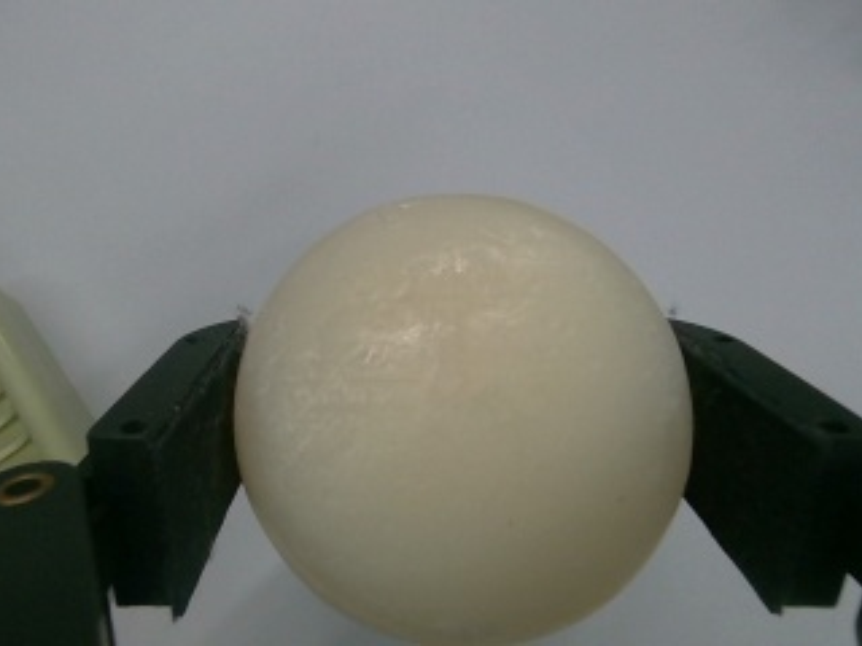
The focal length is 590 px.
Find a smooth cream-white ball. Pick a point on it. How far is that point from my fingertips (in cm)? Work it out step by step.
Where the fingertips would meet: pixel (438, 362), depth ≈ 11.4 cm
Smooth cream-white ball: pixel (464, 423), depth ≈ 7.1 cm
Forward = object depth - fingertip depth = 7.1 - 11.4 = -4.3 cm
Right of the fingertips ≈ 0.0 cm
Down from the fingertips ≈ 0.5 cm
Total distance = √(forward² + right² + down²) = √((-4.3)² + 0.0² + 0.5²) = 4.3 cm
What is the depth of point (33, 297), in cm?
21.3
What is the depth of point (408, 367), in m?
0.072
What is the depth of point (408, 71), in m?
0.265
